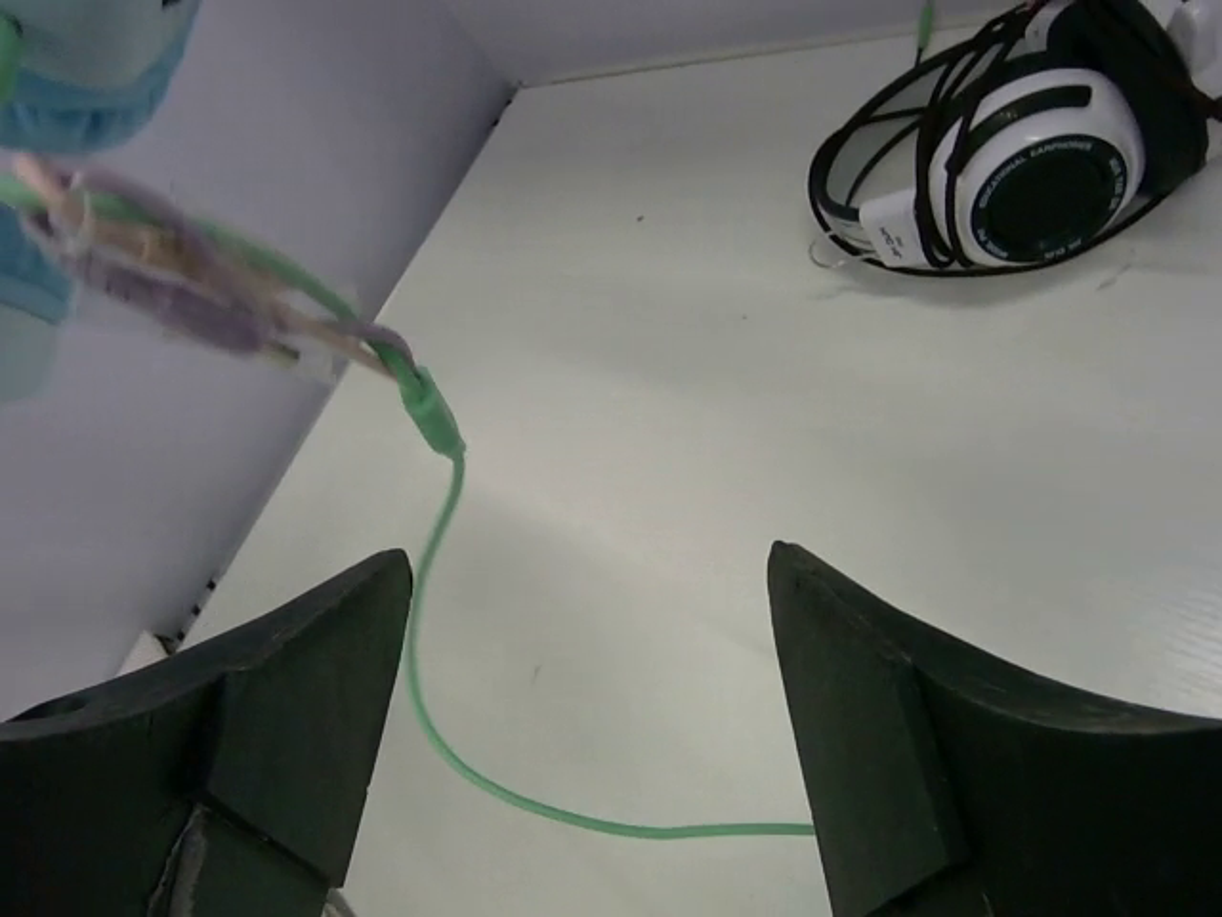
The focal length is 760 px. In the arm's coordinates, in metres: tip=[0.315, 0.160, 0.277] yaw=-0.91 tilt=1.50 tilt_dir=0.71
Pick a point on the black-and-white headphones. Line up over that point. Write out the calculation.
Black-and-white headphones: at (1058, 123)
Where the gripper would land: (927, 788)
Gap right in the image ≈ 0.140 m
Gap up in the image ≈ 0.236 m
Image right, in the arm's axes = (cos(yaw), sin(yaw)) = (cos(-0.91), sin(-0.91)) = (0.614, -0.790)
Image up, in the arm's axes = (-sin(yaw), cos(yaw)) = (0.790, 0.614)
Move = gap right × image right + gap up × image up = 0.140 × (0.614, -0.790) + 0.236 × (0.790, 0.614) = (0.272, 0.034) m
Target = tip + move = (0.315, 0.160) + (0.272, 0.034) = (0.587, 0.194) m
Length of the move = √(0.272² + 0.034²) = 0.274 m
Lined up before the move (within 0.02 m)? 0.274 ≥ 0.02, so no
